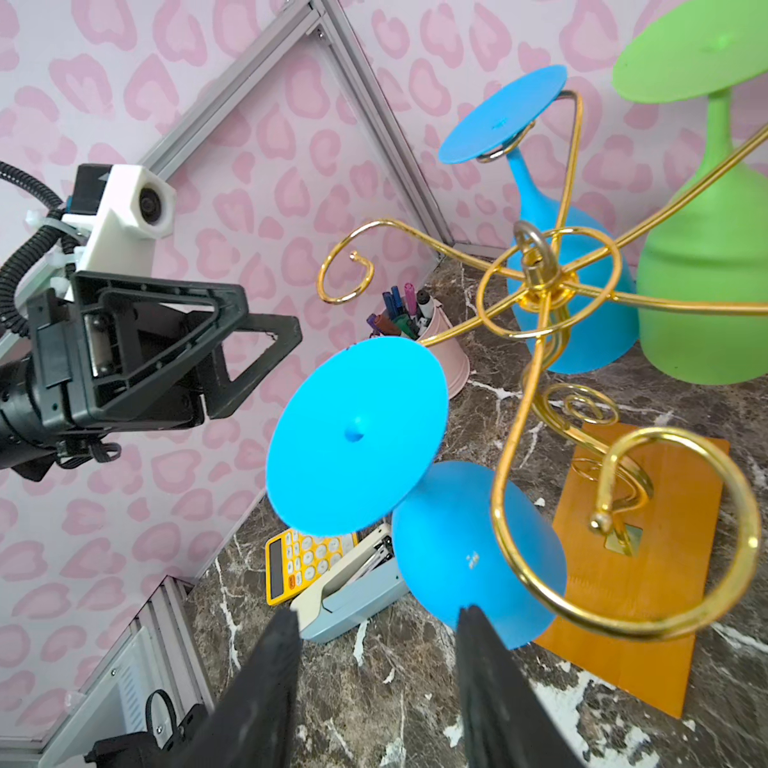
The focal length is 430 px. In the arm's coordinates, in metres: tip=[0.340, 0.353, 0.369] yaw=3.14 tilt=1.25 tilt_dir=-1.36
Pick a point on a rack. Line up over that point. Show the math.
Rack: at (536, 280)
Spot straight below the gripper: (624, 748)
Gap right in the picture: about 0.055 m, ignoring height (the point only appears left of the landing spot because of the viewpoint)
Gap up in the picture: about 0.121 m
Picture right, in the arm's axes = (cos(yaw), sin(yaw)) = (cos(3.14), sin(3.14)) = (-1.000, 0.002)
Picture up, in the arm's axes = (-sin(yaw), cos(yaw)) = (-0.002, -1.000)
Move = gap right * picture right + gap up * picture up = 0.055 * (-1.000, 0.002) + 0.121 * (-0.002, -1.000) = (-0.055, -0.121) m
New position = tip + move = (0.340, 0.353) + (-0.055, -0.121) = (0.285, 0.232) m
Distance to move = sqrt((-0.055)^2 + (-0.121)^2) = 0.133 m
Lined up before the move (within 0.02 m)? 0.133 >= 0.02, so no
